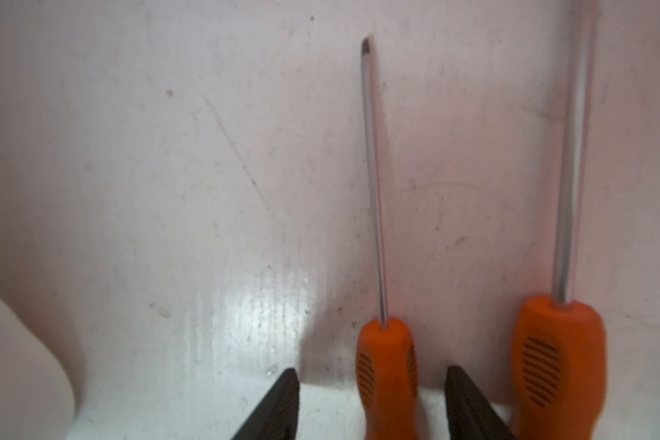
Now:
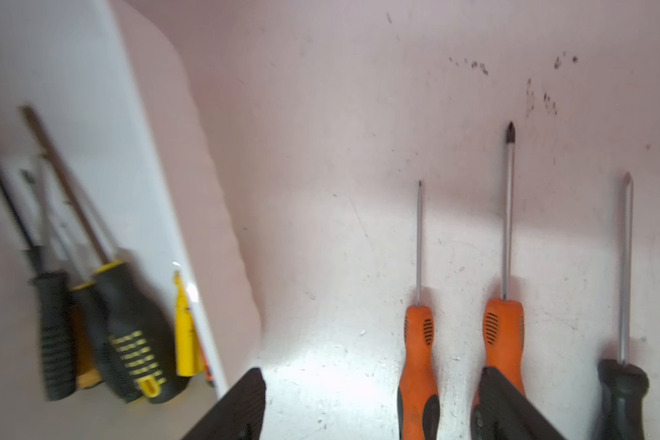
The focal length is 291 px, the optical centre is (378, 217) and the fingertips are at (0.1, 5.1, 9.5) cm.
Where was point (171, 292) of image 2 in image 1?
out of view
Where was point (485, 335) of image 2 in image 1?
[521, 380]
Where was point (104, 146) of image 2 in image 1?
out of view
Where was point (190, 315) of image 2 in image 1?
out of view
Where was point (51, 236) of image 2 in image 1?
out of view
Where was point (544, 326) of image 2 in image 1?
[620, 340]
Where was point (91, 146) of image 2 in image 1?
out of view
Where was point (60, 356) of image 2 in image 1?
out of view
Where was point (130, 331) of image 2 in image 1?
out of view
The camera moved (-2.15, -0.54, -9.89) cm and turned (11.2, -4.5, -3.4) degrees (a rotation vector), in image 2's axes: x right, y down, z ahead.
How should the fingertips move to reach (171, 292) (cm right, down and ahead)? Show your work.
In image 1: out of view, so can't triangulate
Estimated depth ≈ 20.6 cm
Right of the camera ≈ -14.7 cm
Down from the camera ≈ 4.9 cm
From the fingertips = (right, down, depth) − fingertips = (-14.7, 4.9, 20.6) − (0.1, 5.1, 9.5) = (-14.8, -0.2, 11.1) cm
Between the fingers? no
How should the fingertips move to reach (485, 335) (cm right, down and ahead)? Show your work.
In image 1: (521, 380)
Lens distortion: small
With the camera's turn undone = (521, 380) rotated by (-11.2, 4.5, 3.4) degrees = (562, 487)
Parallax in y = 487 − 335 = 152 px
Pixels from centre = 487 − 217 = 270 px
Depth = (focal length × move down − pixels from centre × move ahead) ÷ parallax = (291 × (-0.54) − 270 × (-9.89)) ÷ 152 = (-157.14 − (-2670.3)) ÷ 152 = 2513.16 ÷ 152 = 16.5 cm
Right of the camera ≈ 6.1 cm
Down from the camera ≈ 6.3 cm
From the fingertips = (right, down, depth) − fingertips = (6.1, 6.3, 16.5) − (0.1, 5.1, 9.5) = (6.0, 1.2, 7.0) cm
Between the fingers? no
